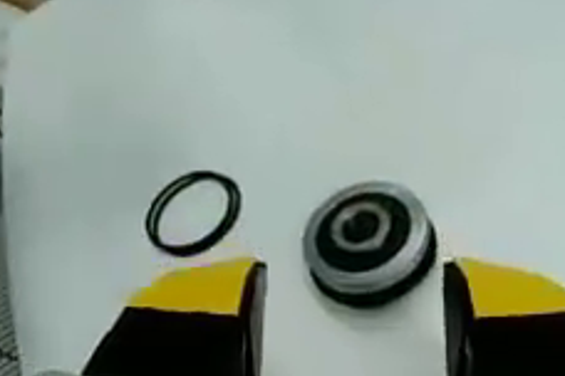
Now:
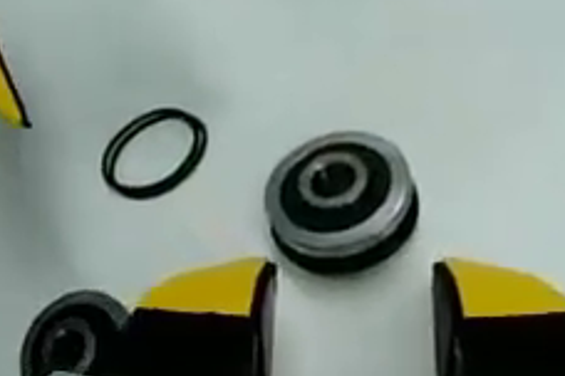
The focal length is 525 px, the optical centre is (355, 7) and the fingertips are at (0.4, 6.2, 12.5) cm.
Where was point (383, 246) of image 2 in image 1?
[407, 280]
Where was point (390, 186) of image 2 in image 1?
[410, 228]
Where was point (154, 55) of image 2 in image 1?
[178, 117]
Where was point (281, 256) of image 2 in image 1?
[318, 295]
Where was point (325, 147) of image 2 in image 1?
[352, 197]
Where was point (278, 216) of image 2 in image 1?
[316, 261]
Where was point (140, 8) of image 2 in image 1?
[156, 70]
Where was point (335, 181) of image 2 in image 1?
[363, 228]
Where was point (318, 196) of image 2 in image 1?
[349, 242]
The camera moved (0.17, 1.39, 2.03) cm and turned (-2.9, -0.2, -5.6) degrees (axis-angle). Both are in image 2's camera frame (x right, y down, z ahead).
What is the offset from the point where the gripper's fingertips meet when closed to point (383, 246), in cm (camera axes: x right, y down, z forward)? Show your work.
In image 1: (407, 280)
Lens distortion: too large to triangulate
Estimated depth ≈ 12.8 cm
Right of the camera ≈ 0.7 cm
Down from the camera ≈ 6.3 cm
Offset = (right, down, depth) − fingertips = (0.7, 6.3, 12.8) − (0.4, 6.2, 12.5) = (0.3, 0.1, 0.3) cm
Is that point where the fingertips would close? yes
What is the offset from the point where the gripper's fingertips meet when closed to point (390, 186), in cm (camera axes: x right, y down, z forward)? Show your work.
In image 1: (410, 228)
Lens distortion: too large to triangulate
Estimated depth ≈ 13.6 cm
Right of the camera ≈ 0.9 cm
Down from the camera ≈ 4.9 cm
Offset = (right, down, depth) − fingertips = (0.9, 4.9, 13.6) − (0.4, 6.2, 12.5) = (0.5, -1.3, 1.1) cm
Is that point where the fingertips would close? maybe
